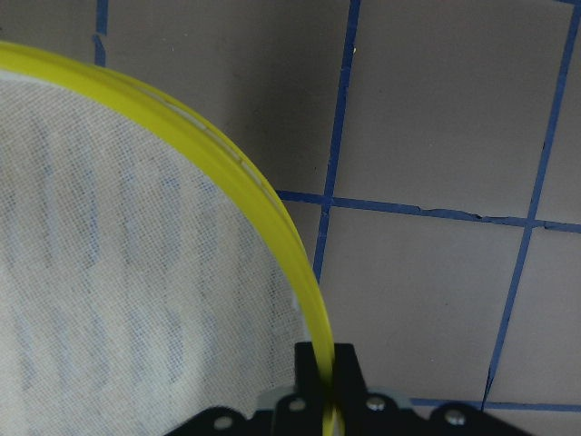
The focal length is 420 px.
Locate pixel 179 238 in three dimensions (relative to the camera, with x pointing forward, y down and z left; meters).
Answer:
(0.170, 0.008, 0.045)

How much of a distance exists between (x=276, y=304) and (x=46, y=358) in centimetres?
10.9

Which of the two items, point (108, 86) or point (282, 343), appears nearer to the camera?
point (108, 86)

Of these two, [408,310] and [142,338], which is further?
[408,310]

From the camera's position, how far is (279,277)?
0.531 feet

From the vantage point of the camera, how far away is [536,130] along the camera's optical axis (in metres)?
0.456

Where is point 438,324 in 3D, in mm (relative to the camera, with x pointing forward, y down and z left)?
(497, 126, -171)

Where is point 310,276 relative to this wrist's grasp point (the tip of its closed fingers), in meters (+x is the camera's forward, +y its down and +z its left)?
(-0.029, -0.039, 0.006)

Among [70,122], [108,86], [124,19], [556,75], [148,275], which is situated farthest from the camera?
[556,75]

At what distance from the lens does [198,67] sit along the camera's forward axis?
0.410 metres

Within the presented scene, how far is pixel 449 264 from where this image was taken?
0.482 meters

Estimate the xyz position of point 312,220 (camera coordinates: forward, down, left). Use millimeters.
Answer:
(455, 2, -22)

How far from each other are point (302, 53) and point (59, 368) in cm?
34.4

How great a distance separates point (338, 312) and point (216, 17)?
333 millimetres

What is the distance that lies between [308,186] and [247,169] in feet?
1.045

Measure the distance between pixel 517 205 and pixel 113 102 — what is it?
0.470 m

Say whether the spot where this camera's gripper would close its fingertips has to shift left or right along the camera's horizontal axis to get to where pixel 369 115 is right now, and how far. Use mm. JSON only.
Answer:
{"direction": "right", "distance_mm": 67}

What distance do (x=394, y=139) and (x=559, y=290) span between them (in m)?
0.278

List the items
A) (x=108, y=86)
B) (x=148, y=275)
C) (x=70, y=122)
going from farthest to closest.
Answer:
(x=148, y=275)
(x=70, y=122)
(x=108, y=86)

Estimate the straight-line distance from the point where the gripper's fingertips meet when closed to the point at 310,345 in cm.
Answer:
1.2

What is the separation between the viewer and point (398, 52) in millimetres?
425

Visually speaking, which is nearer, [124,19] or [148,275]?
[148,275]

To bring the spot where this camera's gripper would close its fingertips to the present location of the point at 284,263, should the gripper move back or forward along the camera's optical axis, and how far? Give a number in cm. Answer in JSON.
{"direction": "back", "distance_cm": 3.3}

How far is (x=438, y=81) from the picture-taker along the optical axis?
0.435 m

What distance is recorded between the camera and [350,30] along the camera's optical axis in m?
0.416

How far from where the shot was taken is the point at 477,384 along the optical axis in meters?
0.521

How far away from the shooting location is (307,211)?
17.81 inches
